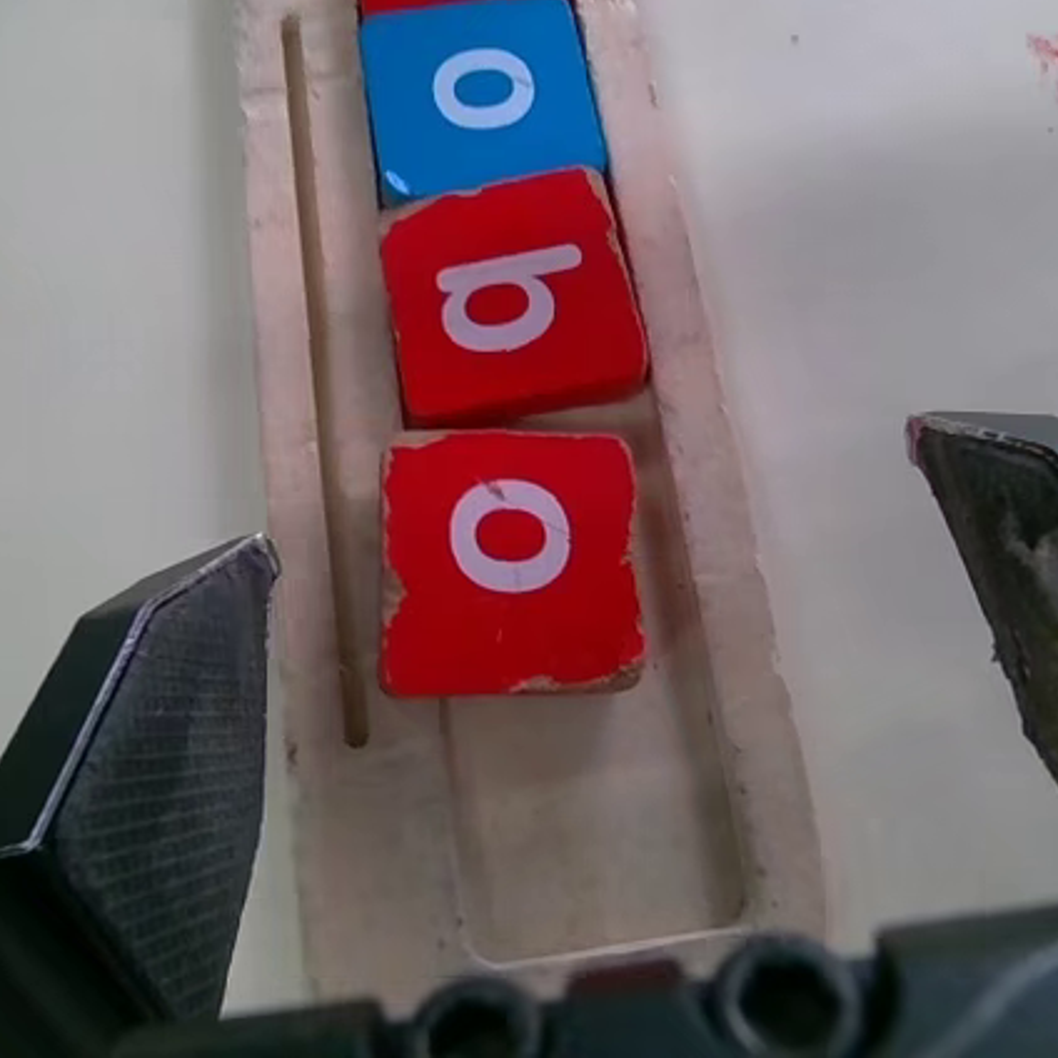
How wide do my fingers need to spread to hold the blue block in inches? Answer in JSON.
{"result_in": 1.2}
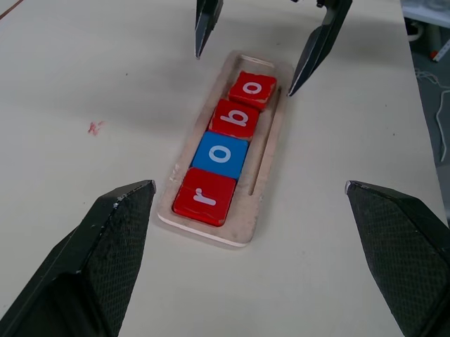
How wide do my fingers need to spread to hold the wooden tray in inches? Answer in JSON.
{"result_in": 2.3}
